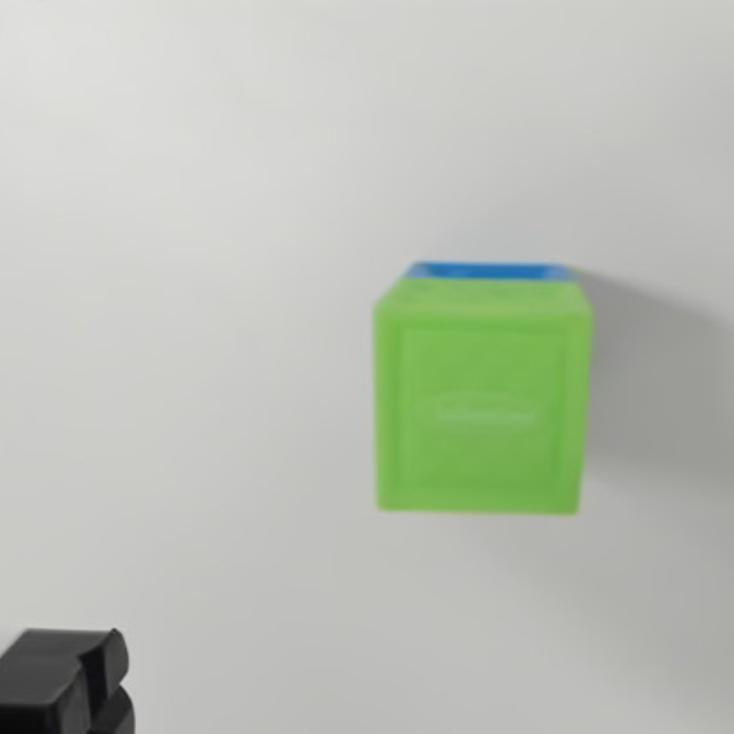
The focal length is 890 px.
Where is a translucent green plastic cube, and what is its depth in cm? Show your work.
Location: (481, 344)
Opposite edges: (377, 384), (586, 389)
Span in pixels = √((586 - 377)² + (389 - 384)²) = 209 px
True span ≈ 5.2 cm
Distance = focal length · true span / span in pixels = 890 · 5.2 / 209 = 22.1 cm
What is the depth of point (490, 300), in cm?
23.4
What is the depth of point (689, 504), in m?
0.34
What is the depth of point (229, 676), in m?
0.36
